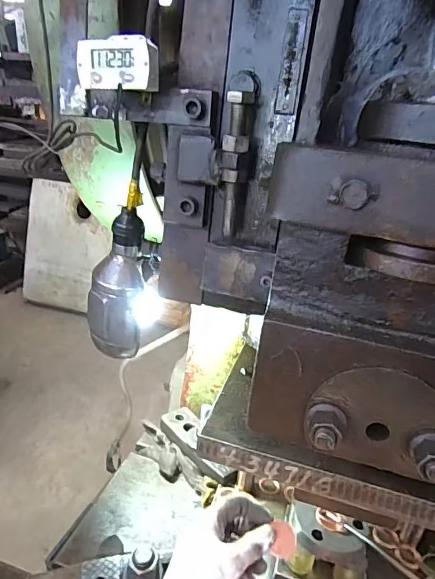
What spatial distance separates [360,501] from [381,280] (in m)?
0.192

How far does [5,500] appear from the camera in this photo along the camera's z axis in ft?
5.289

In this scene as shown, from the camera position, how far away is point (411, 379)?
32.0 cm

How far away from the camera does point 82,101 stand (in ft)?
1.425

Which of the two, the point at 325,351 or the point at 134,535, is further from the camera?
the point at 134,535

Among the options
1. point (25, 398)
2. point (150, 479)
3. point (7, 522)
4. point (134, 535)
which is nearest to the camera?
point (134, 535)

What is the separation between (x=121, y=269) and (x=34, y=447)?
65.77 inches

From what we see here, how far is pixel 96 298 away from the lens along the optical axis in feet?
1.717

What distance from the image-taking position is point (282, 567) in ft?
1.594

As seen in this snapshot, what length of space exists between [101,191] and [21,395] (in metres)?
1.835

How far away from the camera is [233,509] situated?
1.367 ft

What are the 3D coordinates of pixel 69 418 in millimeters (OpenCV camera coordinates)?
(-697, 606, 2023)

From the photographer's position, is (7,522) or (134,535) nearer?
(134,535)

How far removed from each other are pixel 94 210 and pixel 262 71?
0.403m

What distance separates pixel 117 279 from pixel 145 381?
6.083ft

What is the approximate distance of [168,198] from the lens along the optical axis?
434mm

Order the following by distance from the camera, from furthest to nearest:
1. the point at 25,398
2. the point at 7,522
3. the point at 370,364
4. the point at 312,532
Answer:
the point at 25,398
the point at 7,522
the point at 312,532
the point at 370,364

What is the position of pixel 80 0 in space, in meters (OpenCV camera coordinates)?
(-0.130, -0.274, 0.408)

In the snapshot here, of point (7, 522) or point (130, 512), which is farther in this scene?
point (7, 522)

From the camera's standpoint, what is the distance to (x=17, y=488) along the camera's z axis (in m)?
1.677

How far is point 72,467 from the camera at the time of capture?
180.0 cm

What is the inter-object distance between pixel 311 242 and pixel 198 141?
0.484ft

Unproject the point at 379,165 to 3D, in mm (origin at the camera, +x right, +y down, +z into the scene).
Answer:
(106, -81, 281)
